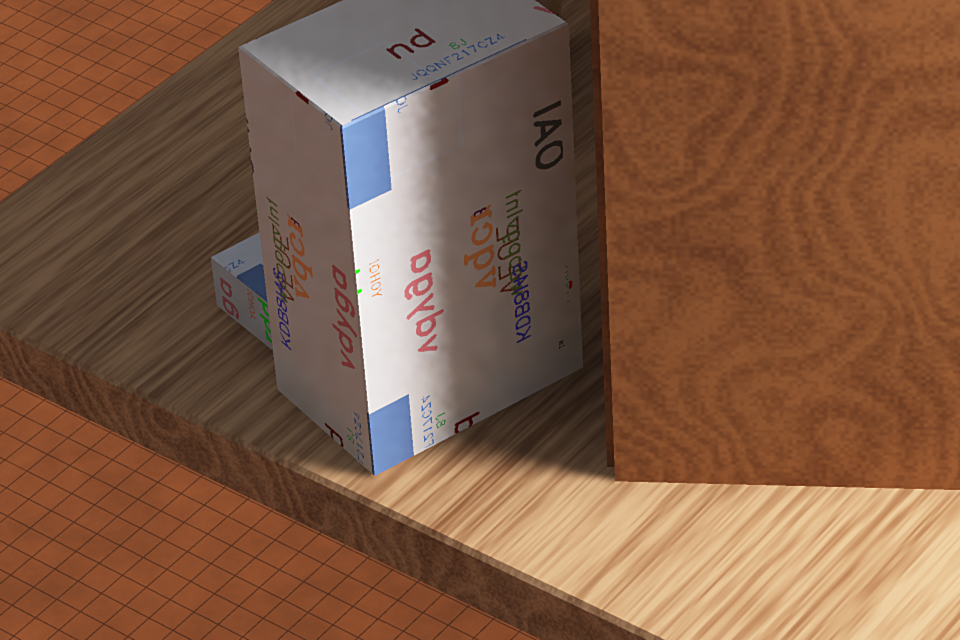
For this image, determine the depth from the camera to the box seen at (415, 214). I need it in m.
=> 1.22 m
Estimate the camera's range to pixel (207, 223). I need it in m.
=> 1.41 m
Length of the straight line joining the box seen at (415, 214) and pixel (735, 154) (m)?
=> 0.12 m
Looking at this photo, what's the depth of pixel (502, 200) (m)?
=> 1.25 m
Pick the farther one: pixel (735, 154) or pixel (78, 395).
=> Pixel (78, 395)
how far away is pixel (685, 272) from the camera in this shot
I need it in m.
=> 1.21 m
